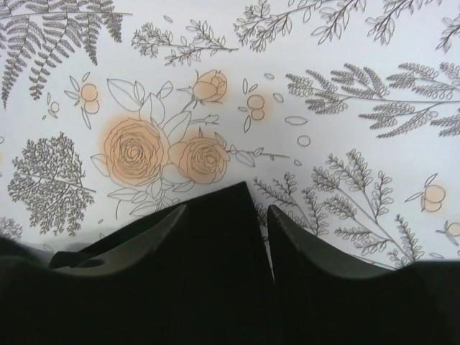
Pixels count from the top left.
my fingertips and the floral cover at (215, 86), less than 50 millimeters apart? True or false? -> False
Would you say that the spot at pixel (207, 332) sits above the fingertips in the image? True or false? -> False
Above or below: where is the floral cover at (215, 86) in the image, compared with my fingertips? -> Above
